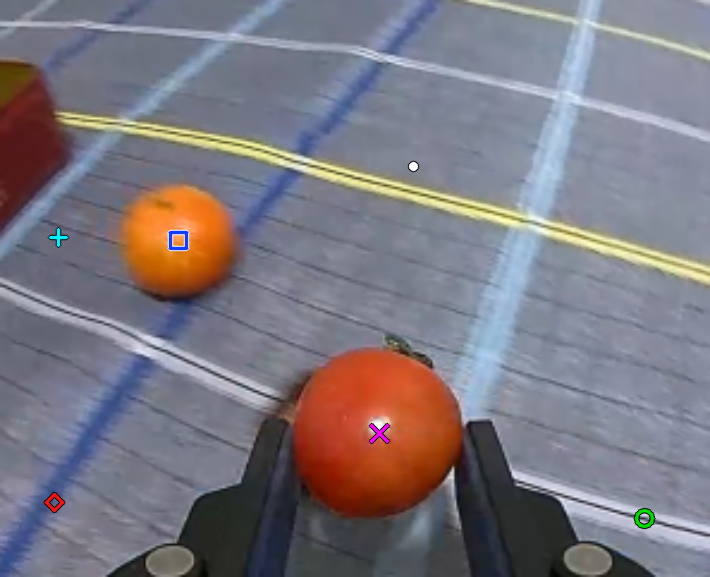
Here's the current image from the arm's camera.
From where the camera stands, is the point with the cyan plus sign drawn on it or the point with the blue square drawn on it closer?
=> the point with the blue square drawn on it
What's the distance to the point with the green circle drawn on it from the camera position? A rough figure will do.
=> 164 mm
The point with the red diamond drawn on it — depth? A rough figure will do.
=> 173 mm
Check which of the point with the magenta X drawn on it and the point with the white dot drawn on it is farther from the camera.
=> the point with the white dot drawn on it
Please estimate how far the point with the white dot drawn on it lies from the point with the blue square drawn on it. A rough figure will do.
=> 113 mm
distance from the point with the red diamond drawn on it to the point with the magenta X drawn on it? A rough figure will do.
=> 125 mm
